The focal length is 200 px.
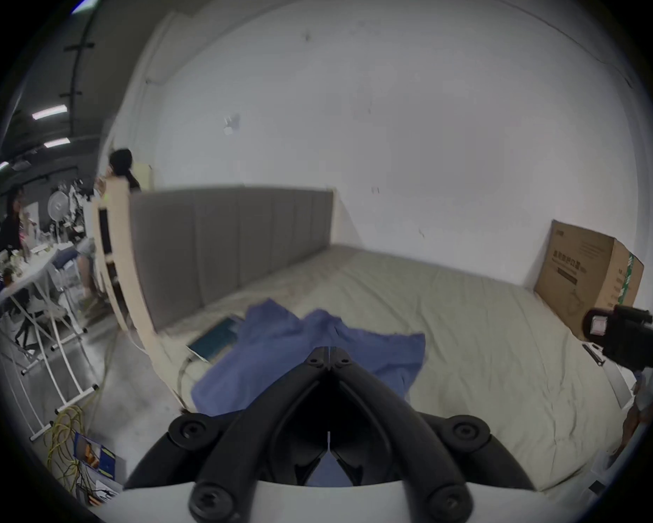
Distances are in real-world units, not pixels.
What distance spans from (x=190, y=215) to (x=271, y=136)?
128.6 cm

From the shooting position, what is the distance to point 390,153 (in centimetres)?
107.3

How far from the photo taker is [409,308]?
24.23 inches

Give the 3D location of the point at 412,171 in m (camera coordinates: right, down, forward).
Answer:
(0.515, -0.540, 1.054)

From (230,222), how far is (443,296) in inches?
32.05

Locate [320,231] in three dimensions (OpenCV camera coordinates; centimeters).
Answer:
(-3.6, -17.2, 113.2)

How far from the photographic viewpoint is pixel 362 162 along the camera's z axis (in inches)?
45.67

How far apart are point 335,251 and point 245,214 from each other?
2.197 feet

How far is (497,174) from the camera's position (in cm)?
82.5

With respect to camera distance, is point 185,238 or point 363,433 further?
point 185,238

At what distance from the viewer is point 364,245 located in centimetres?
130.4

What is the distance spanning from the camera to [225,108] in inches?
56.80

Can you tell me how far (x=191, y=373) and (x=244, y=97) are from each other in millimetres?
2081

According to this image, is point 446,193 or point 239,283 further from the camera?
point 446,193

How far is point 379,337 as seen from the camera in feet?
1.546

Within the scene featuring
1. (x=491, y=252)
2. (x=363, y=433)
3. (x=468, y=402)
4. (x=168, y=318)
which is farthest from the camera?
(x=491, y=252)

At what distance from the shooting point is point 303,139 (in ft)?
4.149

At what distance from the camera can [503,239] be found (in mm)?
910

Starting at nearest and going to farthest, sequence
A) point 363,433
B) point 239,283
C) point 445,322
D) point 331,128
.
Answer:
point 363,433 → point 445,322 → point 239,283 → point 331,128

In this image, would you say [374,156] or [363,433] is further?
[374,156]

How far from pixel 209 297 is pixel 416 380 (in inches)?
22.93

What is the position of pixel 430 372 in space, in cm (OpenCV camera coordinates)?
(22.9, 24.6, 35.8)

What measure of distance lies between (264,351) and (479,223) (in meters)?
1.273
